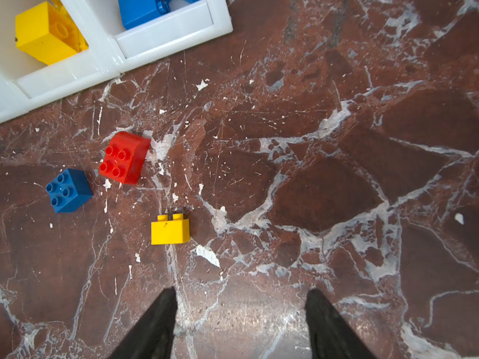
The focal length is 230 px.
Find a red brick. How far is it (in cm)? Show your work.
Position in the image: (125, 157)
Edge pixels: (116, 180), (132, 134)
Size in pixels = √((132 - 116)² + (180 - 134)²) = 49 px
Actual size ≈ 4.6 cm
Distance = focal length · actual size / size in pixels = 230 · 4.6 / 49 = 21.6 cm
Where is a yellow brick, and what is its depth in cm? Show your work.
Position in the image: (169, 229)
Edge pixels: (151, 229), (189, 227)
Size in pixels = √((189 - 151)² + (229 - 227)²) = 38 px
Actual size ≈ 3.5 cm
Distance = focal length · actual size / size in pixels = 230 · 3.5 / 38 = 21.2 cm
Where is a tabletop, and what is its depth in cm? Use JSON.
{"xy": [377, 176], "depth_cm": 18.7}
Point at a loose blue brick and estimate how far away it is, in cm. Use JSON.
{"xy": [69, 190], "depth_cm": 23.1}
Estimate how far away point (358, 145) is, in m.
0.194
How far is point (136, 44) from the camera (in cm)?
21.2
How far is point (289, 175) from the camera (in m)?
0.204
